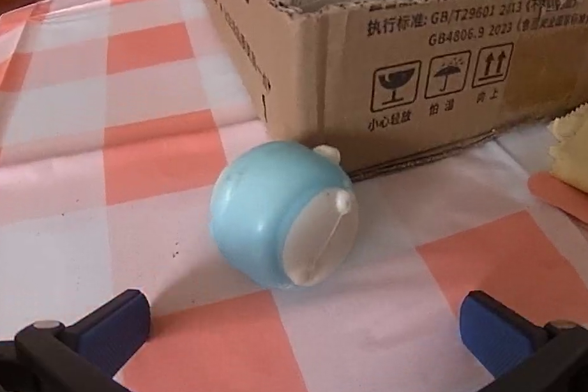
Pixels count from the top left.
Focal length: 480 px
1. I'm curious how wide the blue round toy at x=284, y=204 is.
Somewhere near 44 mm.
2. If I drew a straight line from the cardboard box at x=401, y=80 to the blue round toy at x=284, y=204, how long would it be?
About 70 mm, straight-line.
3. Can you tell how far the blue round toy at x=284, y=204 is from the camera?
Around 133 mm.
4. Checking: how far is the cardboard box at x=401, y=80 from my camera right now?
Approximately 170 mm.
